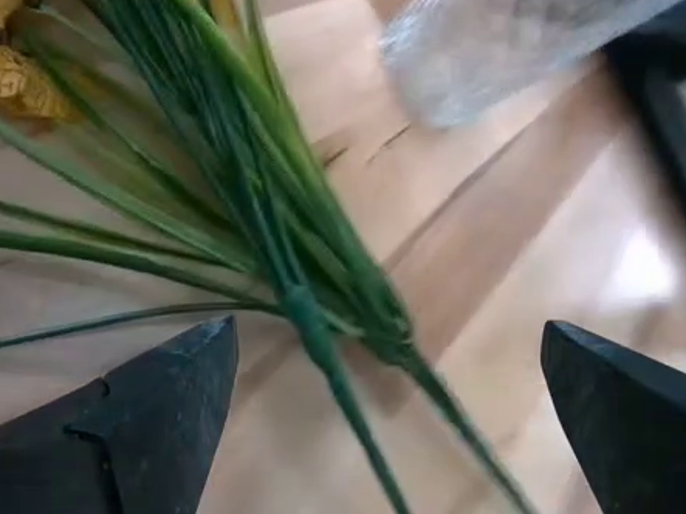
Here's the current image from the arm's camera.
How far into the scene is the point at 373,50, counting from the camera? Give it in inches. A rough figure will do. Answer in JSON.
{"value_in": 8}
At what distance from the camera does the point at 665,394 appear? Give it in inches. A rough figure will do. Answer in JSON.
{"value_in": 3}
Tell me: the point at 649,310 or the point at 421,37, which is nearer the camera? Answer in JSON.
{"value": "point at 421,37"}
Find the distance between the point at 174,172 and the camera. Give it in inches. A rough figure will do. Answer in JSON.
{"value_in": 5}
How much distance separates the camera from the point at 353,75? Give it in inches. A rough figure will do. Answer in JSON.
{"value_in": 7}
